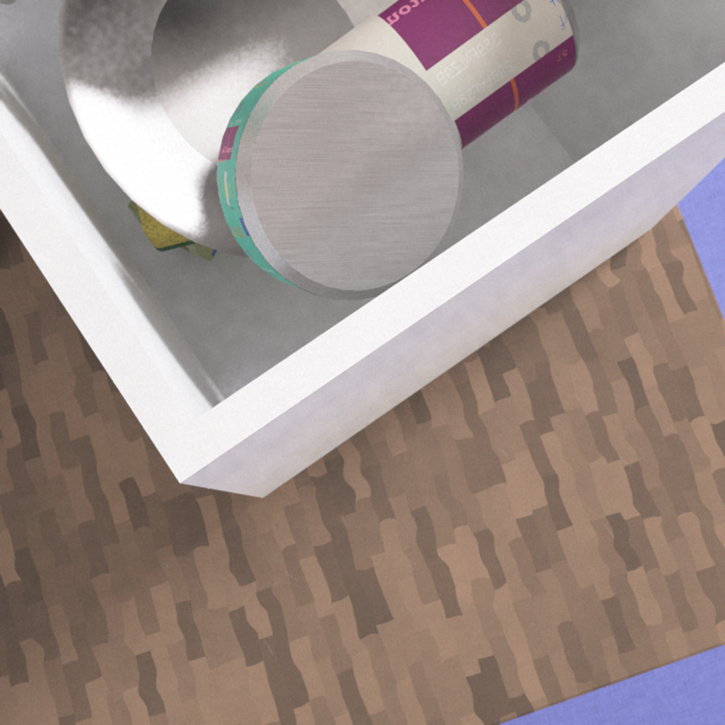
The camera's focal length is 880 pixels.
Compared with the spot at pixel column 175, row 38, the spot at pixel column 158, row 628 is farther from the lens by 6.7 cm.
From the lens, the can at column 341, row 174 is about 29.8 cm away.
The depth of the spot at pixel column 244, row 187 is 28.8 cm.
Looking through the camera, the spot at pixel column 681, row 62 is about 35.6 cm away.
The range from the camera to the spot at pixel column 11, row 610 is 45.2 cm.
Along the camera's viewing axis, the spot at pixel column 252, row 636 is 45.0 cm out.
